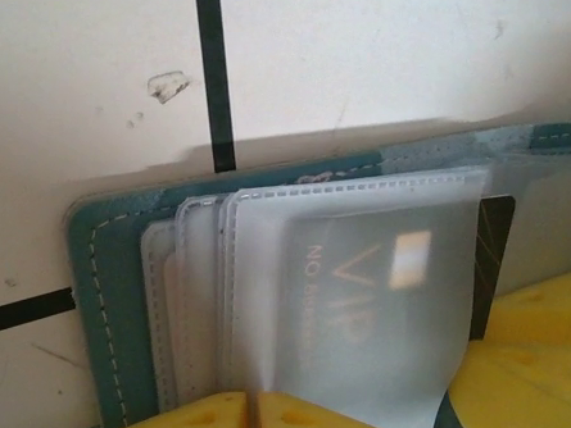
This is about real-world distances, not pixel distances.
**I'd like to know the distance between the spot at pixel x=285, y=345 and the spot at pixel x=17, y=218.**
about 0.051 meters

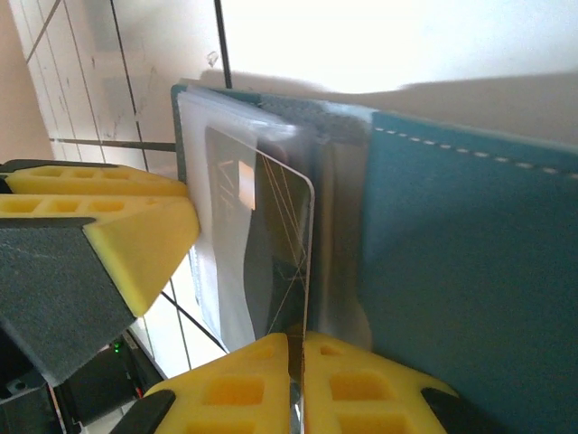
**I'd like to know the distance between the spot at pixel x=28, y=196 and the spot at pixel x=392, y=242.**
about 0.110 meters

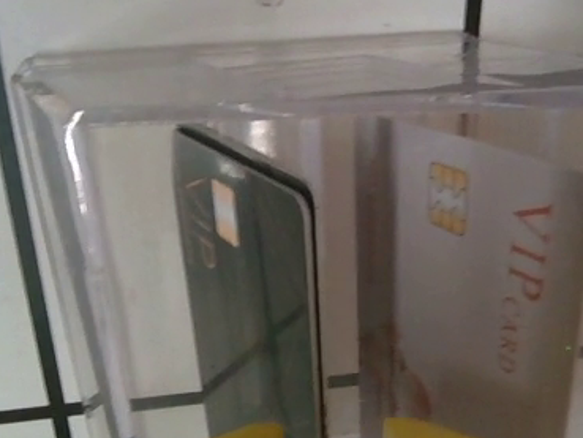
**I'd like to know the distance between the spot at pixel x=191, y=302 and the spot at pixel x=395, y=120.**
about 0.065 meters

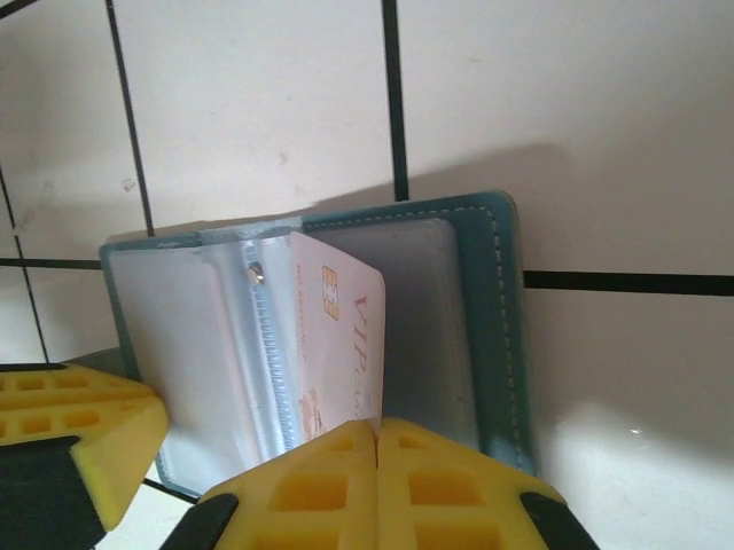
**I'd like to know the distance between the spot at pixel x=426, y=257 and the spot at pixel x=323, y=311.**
about 0.029 meters

